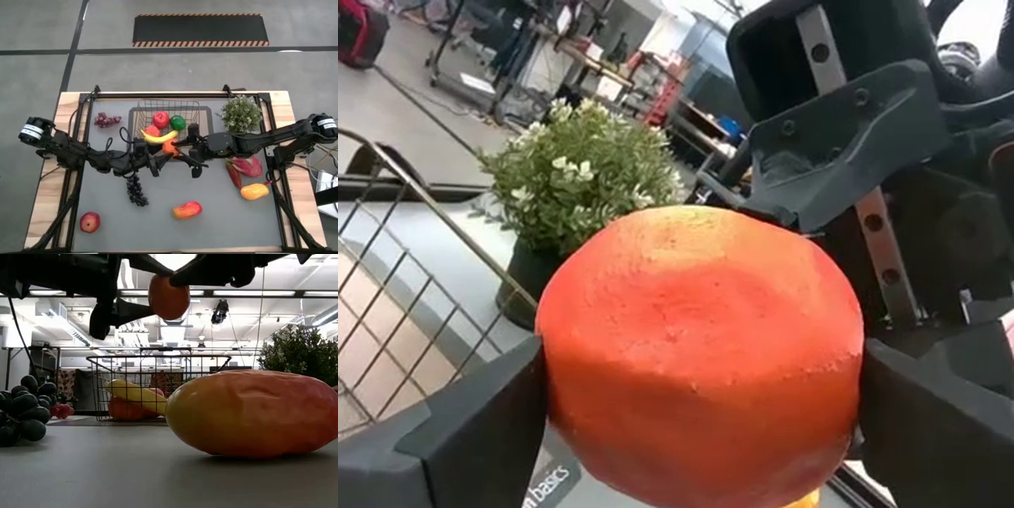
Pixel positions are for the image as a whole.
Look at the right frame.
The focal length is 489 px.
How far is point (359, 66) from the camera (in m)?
3.116
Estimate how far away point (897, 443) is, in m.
0.087
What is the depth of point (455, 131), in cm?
317.6
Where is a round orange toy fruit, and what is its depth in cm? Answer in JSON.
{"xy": [698, 361], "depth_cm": 8.5}
